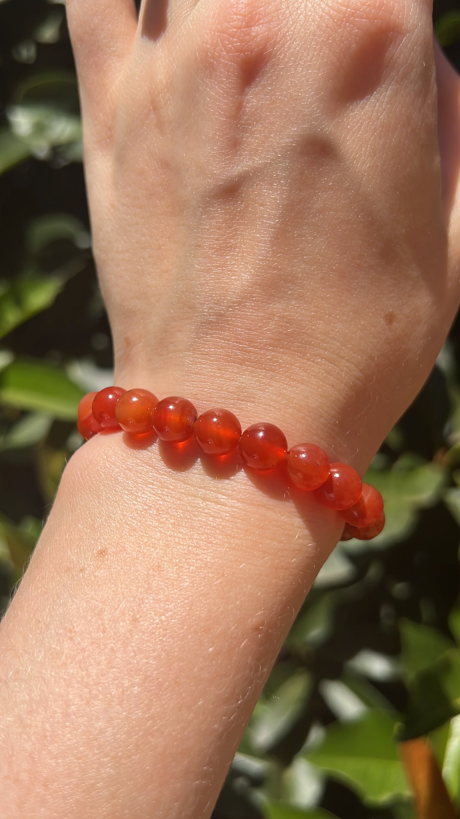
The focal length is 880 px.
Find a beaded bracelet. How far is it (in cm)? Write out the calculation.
Pixel: (249, 443)
Edge pixels: (89, 394), (381, 504)
Size in the image = sqrt((381 - 89)**2 + (504 - 394)**2) = 312 px
Actual size ~ 5.3 cm
Depth = focal length * actual size / size in the image = 880 * 5.3 / 312 = 14.9 cm
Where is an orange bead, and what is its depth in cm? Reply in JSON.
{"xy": [218, 432], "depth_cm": 14.7}
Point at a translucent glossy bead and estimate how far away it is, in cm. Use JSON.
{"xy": [88, 418], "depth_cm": 16.8}
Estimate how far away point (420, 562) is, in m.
0.212
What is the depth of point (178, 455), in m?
0.154
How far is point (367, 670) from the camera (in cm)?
21.6
